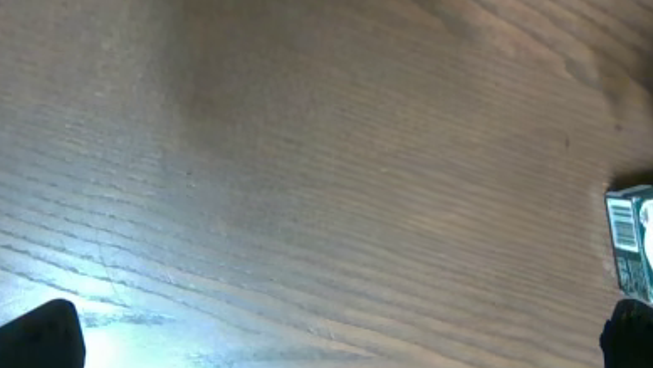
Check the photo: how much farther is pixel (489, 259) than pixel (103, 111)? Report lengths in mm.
63mm.

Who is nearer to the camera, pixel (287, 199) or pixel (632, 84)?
Pixel (287, 199).

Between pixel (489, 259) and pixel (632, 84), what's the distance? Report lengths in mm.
144mm.

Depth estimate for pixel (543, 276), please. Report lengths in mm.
325mm.

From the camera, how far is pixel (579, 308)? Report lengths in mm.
334mm.

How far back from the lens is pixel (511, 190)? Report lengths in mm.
313mm.

